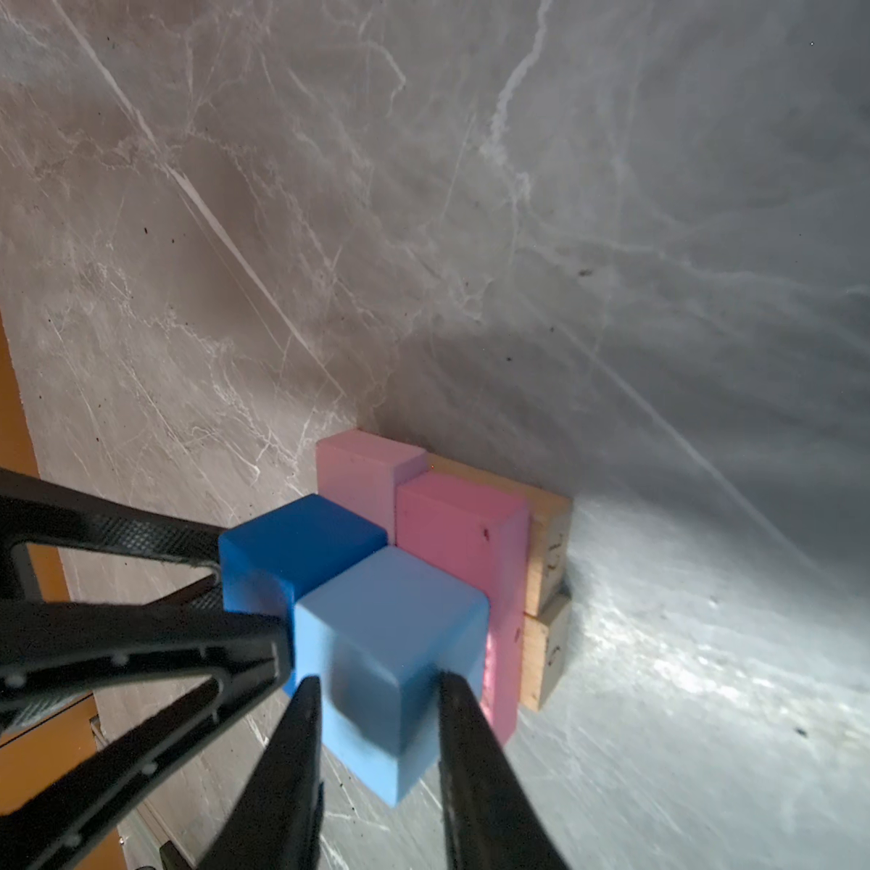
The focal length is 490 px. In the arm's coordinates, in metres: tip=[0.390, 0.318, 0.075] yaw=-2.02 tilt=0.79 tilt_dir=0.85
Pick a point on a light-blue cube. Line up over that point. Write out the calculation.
Light-blue cube: at (394, 623)
Spot straight below the gripper: (375, 701)
Gap right in the image ≈ -0.001 m
Gap up in the image ≈ 0.013 m
Image right, in the arm's axes = (cos(yaw), sin(yaw)) = (cos(-2.02), sin(-2.02)) = (-0.434, -0.901)
Image up, in the arm's axes = (-sin(yaw), cos(yaw)) = (0.901, -0.434)
Move = gap right × image right + gap up × image up = -0.001 × (-0.434, -0.901) + 0.013 × (0.901, -0.434) = (0.012, -0.005) m
Target = tip + move = (0.390, 0.318) + (0.012, -0.005) = (0.402, 0.313) m
Distance to move = √(0.012² + (-0.005)²) = 0.013 m
Lined up to begin with (within 0.02 m)? 0.013 < 0.02, so yes
